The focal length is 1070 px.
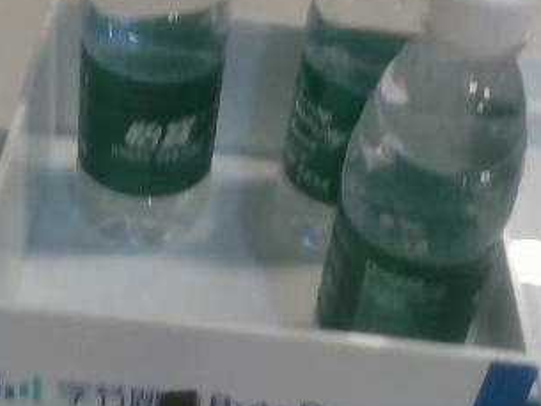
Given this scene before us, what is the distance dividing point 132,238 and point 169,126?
6.9 cm

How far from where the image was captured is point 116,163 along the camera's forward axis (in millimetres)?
449

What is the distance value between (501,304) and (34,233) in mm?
210

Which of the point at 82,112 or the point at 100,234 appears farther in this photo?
the point at 100,234

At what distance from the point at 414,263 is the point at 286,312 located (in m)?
0.11

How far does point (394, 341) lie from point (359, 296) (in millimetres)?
29

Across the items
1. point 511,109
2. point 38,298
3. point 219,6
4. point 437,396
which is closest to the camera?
point 511,109

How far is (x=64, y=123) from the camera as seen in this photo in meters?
0.53

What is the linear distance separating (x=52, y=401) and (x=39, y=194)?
14.2 cm

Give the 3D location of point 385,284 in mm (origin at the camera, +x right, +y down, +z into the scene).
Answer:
(40, 29, 375)

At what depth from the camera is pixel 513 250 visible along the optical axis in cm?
40.9

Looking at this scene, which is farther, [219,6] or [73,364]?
[219,6]

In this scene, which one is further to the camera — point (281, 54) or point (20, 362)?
point (281, 54)

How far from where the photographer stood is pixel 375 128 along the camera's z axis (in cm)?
35.6

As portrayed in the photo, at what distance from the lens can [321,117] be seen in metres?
0.45

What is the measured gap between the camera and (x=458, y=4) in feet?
1.06

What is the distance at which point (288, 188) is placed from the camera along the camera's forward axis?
49.2cm

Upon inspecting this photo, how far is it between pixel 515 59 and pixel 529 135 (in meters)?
0.14

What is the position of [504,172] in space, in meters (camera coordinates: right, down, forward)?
(0.076, -0.010, 0.352)

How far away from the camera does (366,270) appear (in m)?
0.38

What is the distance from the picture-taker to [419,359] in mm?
363

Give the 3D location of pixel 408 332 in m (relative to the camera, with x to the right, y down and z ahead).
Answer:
(0.050, 0.047, 0.388)

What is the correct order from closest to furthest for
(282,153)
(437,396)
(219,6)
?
(437,396) < (219,6) < (282,153)
